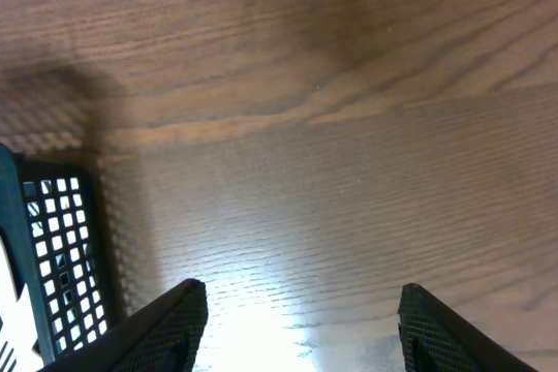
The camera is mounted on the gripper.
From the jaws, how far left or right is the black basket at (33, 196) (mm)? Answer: 160 mm left
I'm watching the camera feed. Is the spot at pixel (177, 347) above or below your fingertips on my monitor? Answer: below
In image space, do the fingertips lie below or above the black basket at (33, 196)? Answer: below
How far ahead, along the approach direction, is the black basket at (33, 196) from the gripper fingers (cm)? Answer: 10.4 cm
